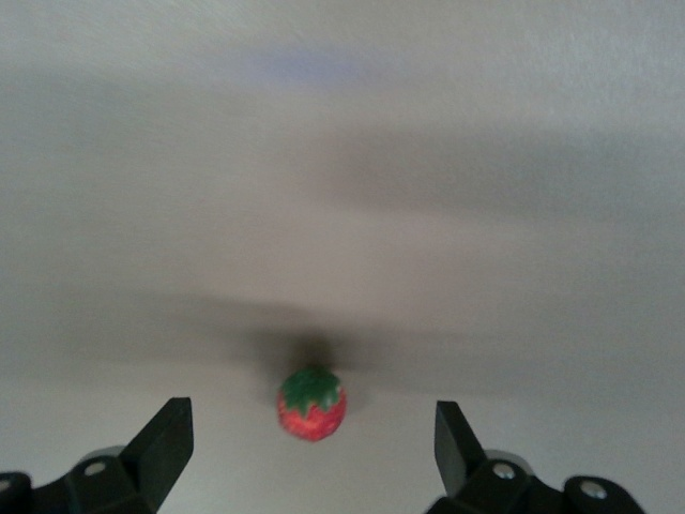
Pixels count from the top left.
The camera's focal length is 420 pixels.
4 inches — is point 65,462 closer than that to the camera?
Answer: nope
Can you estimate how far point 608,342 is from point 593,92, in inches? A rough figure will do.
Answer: 4 inches
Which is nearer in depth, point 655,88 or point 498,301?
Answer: point 655,88
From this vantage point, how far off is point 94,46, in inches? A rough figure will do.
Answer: 6 inches
